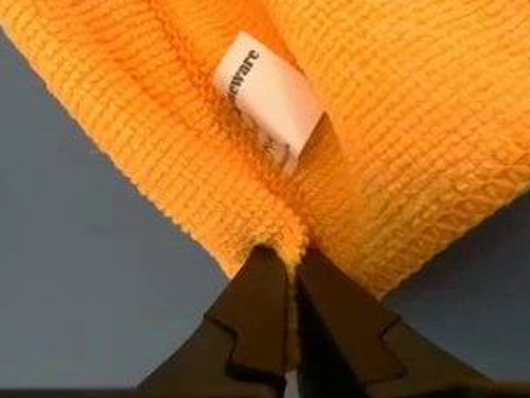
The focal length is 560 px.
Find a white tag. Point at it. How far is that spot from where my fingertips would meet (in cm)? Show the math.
Where the fingertips would meet: pixel (278, 273), depth ≈ 10.9 cm
White tag: pixel (263, 86), depth ≈ 11.4 cm
Forward = object depth - fingertip depth = 11.4 - 10.9 = 0.5 cm
Right of the fingertips ≈ -0.3 cm
Down from the fingertips ≈ -3.7 cm
Total distance = √(forward² + right² + down²) = √(0.5² + (-0.3)² + (-3.7)²) = 3.7 cm
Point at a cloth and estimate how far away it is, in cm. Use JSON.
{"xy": [490, 0], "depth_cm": 9.5}
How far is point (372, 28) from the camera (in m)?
0.103
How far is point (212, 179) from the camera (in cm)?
11.0
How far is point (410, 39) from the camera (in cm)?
9.9
